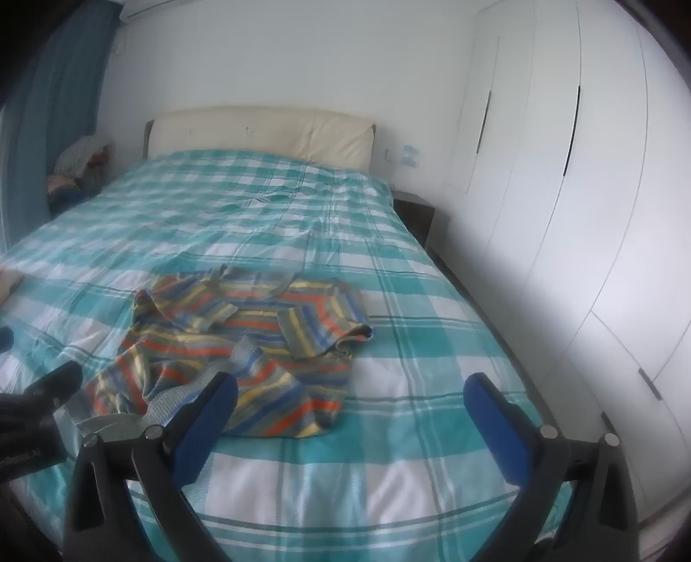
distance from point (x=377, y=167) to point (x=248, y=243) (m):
1.44
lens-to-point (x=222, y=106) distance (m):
1.29
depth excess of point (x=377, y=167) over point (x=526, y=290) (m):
0.72
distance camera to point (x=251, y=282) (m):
0.48
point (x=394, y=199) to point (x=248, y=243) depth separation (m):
0.90
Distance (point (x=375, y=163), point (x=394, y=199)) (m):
0.42
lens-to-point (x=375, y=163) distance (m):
1.73
